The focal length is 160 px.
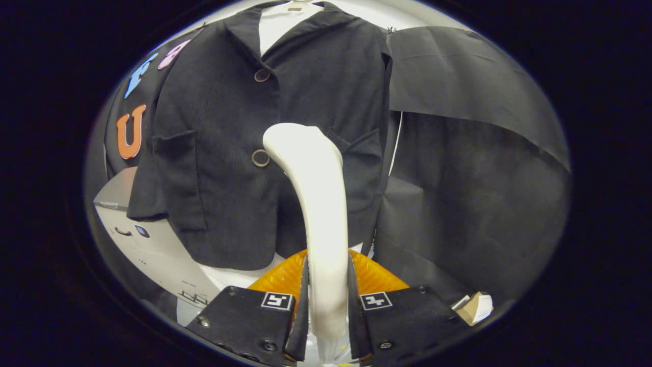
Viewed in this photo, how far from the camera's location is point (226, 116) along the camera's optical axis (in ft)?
0.491

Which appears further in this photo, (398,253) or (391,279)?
(398,253)

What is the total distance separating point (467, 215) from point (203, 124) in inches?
32.57

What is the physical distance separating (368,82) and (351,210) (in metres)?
0.236

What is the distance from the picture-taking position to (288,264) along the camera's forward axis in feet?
0.365

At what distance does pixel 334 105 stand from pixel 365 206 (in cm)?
18.4

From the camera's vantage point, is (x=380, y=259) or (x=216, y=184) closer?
(x=216, y=184)

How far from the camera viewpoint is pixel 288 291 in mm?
77

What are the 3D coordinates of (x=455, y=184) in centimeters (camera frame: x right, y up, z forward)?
(51.4, 0.7, 52.8)

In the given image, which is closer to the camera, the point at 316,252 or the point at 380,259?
the point at 316,252

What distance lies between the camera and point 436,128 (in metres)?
0.559

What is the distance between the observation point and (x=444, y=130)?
1.702 ft

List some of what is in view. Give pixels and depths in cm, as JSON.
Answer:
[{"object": "translucent ridged orange plastic tank", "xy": [372, 275], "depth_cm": 9.5}, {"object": "matt black ribbed-cloth jacket", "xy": [229, 142], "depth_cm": 16.3}]

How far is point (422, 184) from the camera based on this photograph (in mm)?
720

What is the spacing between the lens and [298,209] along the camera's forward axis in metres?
0.221

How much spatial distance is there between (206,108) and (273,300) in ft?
0.738

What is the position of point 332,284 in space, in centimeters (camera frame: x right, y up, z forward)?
(0.1, -8.5, 10.1)

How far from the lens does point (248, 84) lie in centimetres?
14.3
